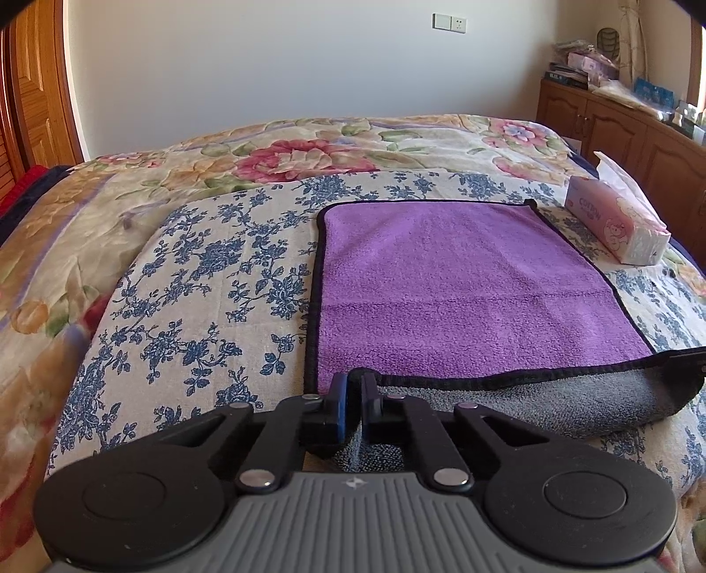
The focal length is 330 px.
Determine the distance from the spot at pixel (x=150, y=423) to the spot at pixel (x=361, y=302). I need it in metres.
0.168
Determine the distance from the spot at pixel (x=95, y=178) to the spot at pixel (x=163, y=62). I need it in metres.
1.033
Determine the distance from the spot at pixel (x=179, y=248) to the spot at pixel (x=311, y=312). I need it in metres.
0.189
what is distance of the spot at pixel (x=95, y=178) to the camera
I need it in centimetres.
50.7
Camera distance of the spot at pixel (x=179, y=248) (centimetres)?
31.5
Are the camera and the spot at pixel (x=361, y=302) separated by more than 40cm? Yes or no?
no
